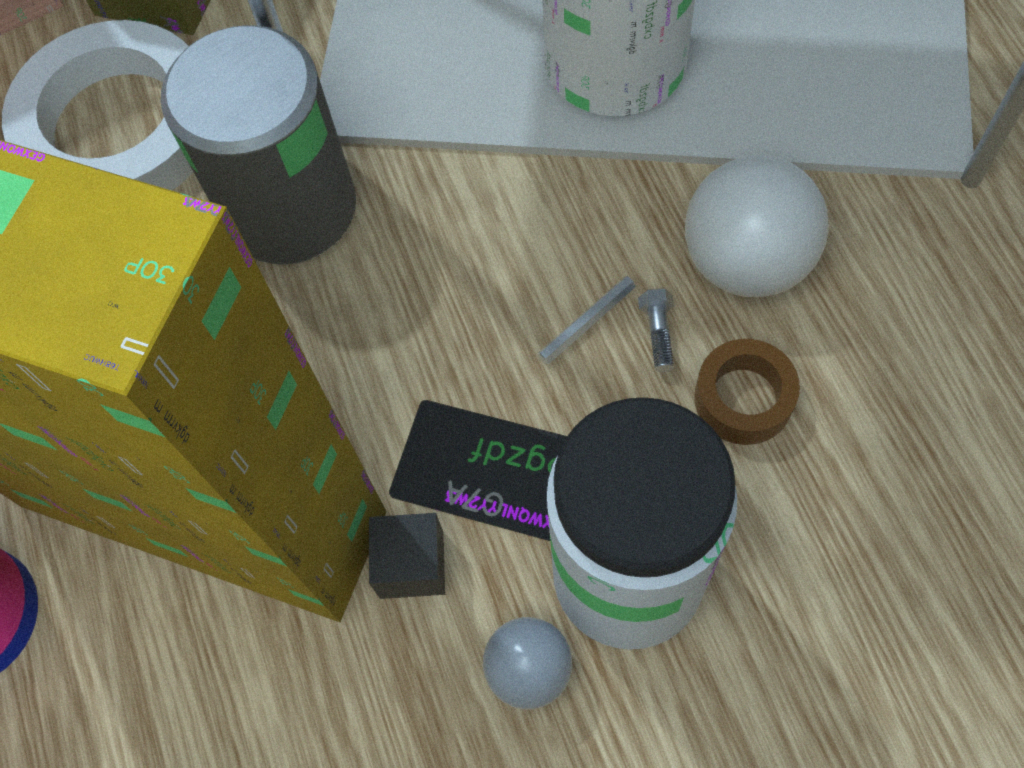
estimated width of the ball near (527, 663) - 4 centimeters.
the ball near (527, 663) vs the bolt near (659, 325) closest - The ball.
